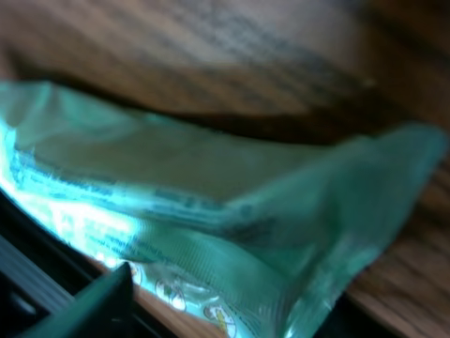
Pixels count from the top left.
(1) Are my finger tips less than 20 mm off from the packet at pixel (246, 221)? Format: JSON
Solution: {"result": false}
